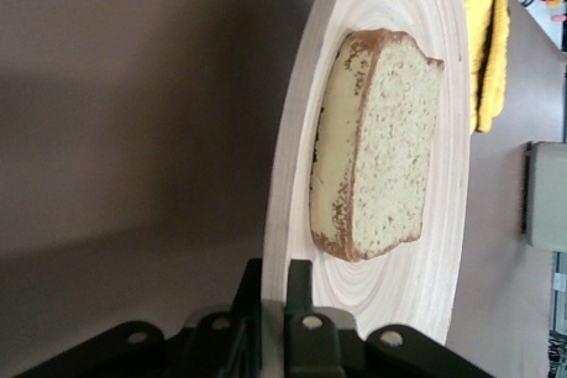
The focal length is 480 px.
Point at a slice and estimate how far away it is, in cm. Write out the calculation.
Pixel: (376, 125)
Edges: (358, 259), (389, 30)
Size in pixels = √((389 − 358)² + (259 − 30)²) = 231 px
Physical size ≈ 10.4 cm
Distance = focal length × physical size ÷ size in pixels = 480 × 10.4 ÷ 231 = 21.6 cm
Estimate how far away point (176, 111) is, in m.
0.236
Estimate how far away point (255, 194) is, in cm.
28.9
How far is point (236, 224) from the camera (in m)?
0.276
